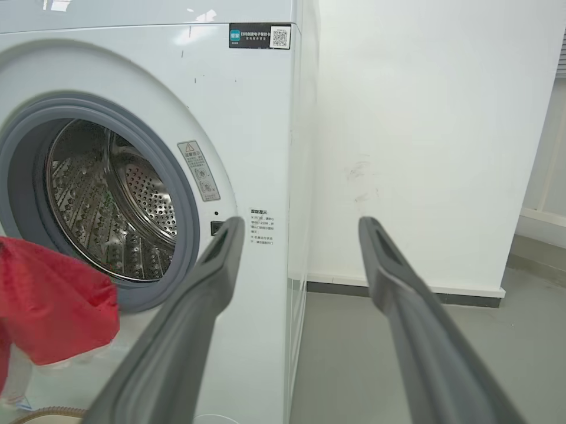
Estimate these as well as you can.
Query: I want to know how far the surface at <395, 222> is from the camera. Roughly is fine.
Result: 99 cm
Query: how far away is the surface at <219, 133> from the camera in this shot
Roughly is fine.
Result: 35 cm
Query: Which sits in front relative to the camera, the surface at <454, 295> or the surface at <252, 135>?
Result: the surface at <252, 135>
Query: is the surface at <279, 119> behind the surface at <362, 192> depth-wise
Result: nope
Query: How far is the surface at <471, 191> from me, looking through this camera? Roughly is fine.
Result: 91 cm
